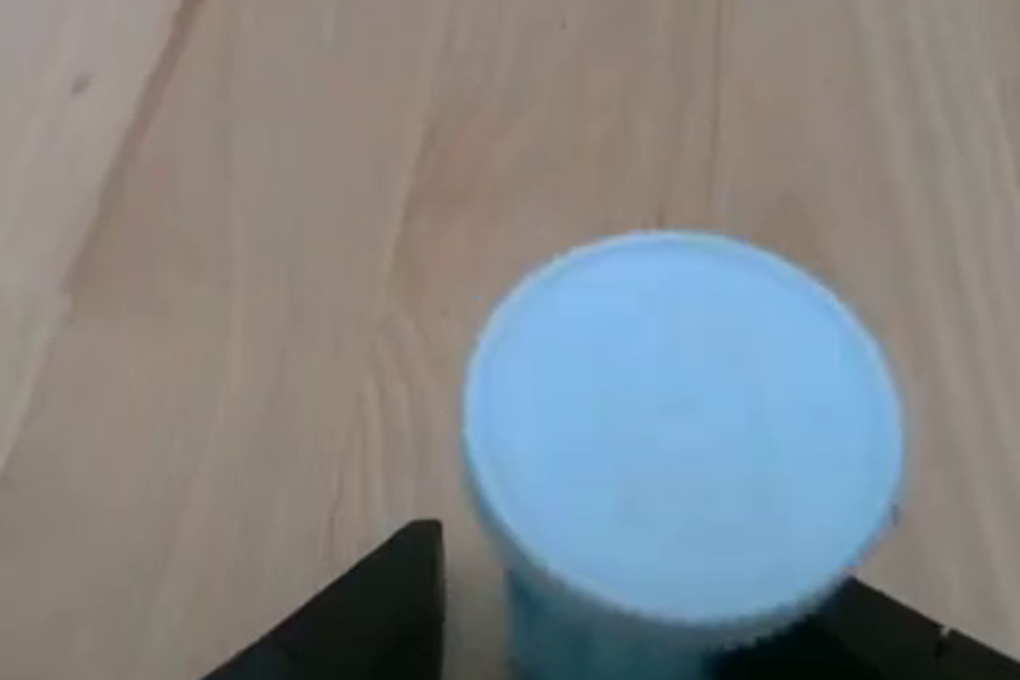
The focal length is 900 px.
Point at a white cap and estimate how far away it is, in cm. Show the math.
Location: (686, 427)
Opposite edges: (475, 357), (895, 504)
Span in the image = √((895 − 475)² + (504 − 357)²) = 445 px
Actual span ≈ 2.6 cm
Distance = focal length × actual span ÷ span in the image = 900 × 2.6 ÷ 445 = 5.3 cm
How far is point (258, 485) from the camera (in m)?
0.119
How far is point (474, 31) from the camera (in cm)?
15.6
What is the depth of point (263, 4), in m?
0.162
